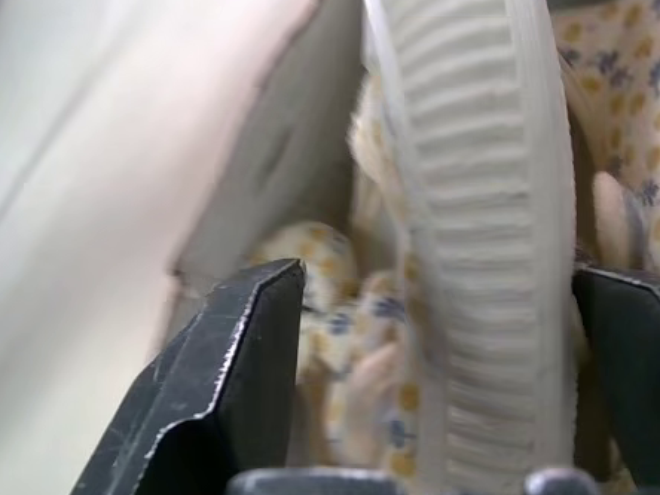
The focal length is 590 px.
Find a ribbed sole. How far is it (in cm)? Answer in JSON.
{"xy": [458, 17], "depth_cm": 8.9}
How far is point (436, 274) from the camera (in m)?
0.092
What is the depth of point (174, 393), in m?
0.061
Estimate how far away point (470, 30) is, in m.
0.087
